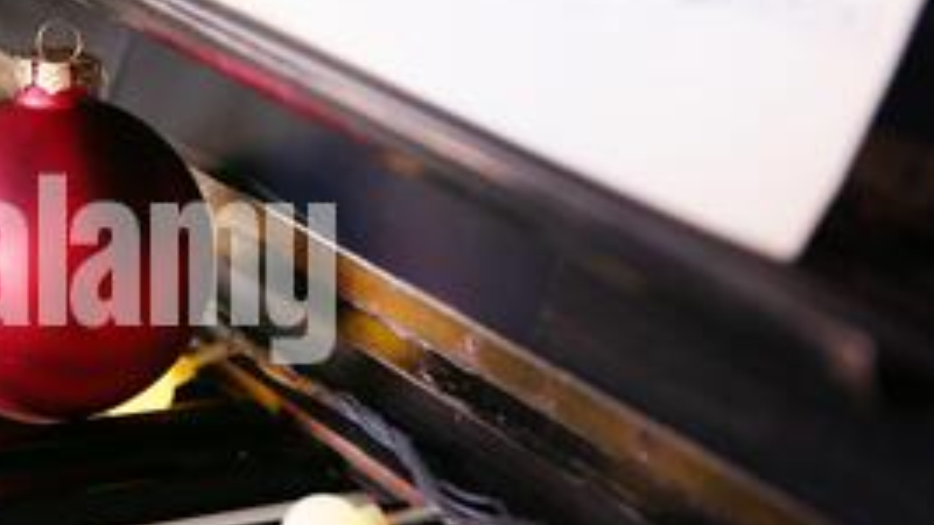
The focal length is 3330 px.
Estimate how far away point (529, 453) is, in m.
0.662
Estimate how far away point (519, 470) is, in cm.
66.5
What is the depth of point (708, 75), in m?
0.603
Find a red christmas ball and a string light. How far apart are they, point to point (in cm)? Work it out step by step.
Red christmas ball: pixel (43, 253), depth ≈ 66.3 cm
String light: pixel (169, 383), depth ≈ 73.4 cm
Gap in the image plane ≈ 3.7 cm
Depth gap = 73.4 − 66.3 = 7.1 cm
Straight-line distance = √(gap in the image plane² + depth gap²) = √(3.7² + 7.1²) = 8.0 cm
